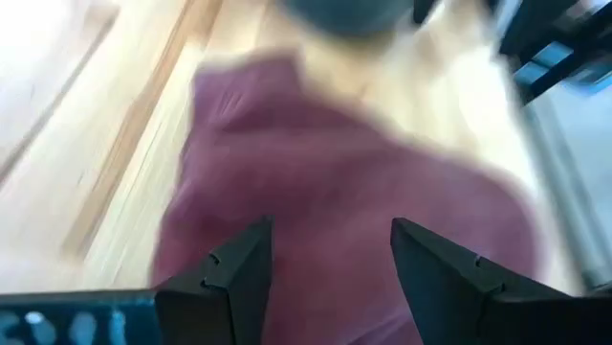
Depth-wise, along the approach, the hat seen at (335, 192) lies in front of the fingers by 0.070 m.
